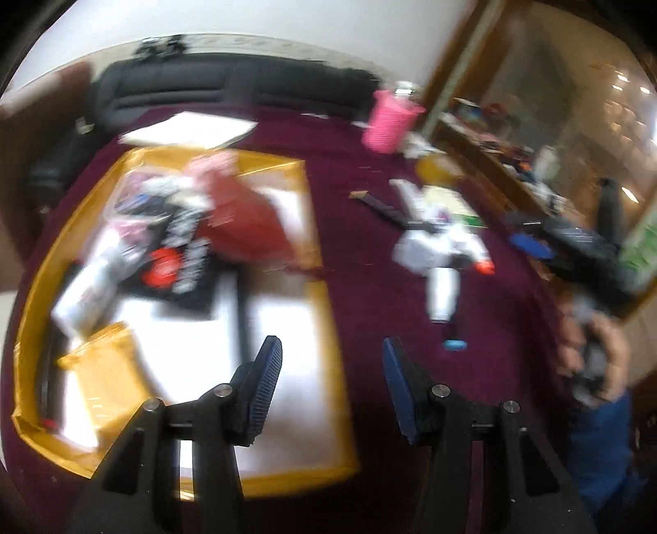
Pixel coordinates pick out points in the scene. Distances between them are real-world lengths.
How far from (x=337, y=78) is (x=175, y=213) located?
1.465 meters

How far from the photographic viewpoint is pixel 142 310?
14.8 cm

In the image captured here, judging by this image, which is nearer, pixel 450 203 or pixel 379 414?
pixel 379 414

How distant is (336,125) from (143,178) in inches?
19.50

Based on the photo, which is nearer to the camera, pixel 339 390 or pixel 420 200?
pixel 339 390

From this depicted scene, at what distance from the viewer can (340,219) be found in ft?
0.965

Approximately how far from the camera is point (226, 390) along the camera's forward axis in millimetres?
72

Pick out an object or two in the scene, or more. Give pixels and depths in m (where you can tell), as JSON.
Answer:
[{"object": "yellow tray", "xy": [316, 230], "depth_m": 0.269}, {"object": "white bottle", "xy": [86, 288]}, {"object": "black pen", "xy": [242, 312], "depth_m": 0.180}, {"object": "yellow packet", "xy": [103, 370]}, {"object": "red packet", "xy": [246, 222], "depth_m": 0.156}, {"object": "black packet", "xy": [181, 255], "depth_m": 0.149}]

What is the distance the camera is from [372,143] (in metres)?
0.497

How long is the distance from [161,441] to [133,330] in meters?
0.128

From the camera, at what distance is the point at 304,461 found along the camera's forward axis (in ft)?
0.421

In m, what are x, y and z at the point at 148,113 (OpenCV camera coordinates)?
(-0.397, -0.359, 0.354)

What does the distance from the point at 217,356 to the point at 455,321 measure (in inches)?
9.34

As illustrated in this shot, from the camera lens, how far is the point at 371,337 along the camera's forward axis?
0.678 ft

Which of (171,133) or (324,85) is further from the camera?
(324,85)

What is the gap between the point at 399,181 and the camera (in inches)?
15.44

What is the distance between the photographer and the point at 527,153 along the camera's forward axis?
2.761 ft

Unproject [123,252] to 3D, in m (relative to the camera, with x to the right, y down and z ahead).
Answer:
(-0.161, -0.020, 0.148)
